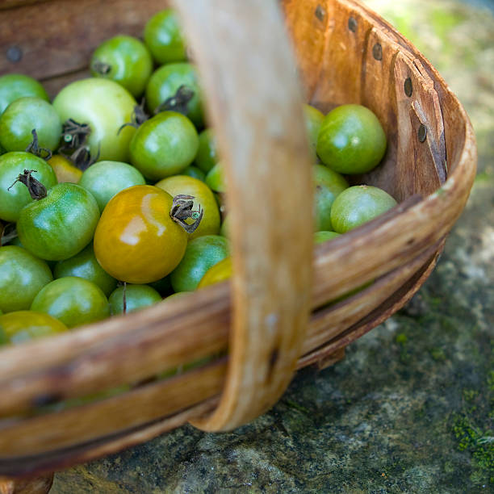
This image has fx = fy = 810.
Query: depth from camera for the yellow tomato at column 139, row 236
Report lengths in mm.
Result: Around 318 mm.
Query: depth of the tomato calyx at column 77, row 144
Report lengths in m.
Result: Around 0.386 m.
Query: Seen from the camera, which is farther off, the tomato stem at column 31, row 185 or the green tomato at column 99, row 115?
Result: My answer is the green tomato.
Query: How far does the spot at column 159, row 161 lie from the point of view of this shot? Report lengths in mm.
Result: That's 374 mm.
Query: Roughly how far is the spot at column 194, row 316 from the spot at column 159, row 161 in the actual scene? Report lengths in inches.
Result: About 5.6 in, straight-line.
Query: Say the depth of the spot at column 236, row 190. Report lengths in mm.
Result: Its depth is about 232 mm.
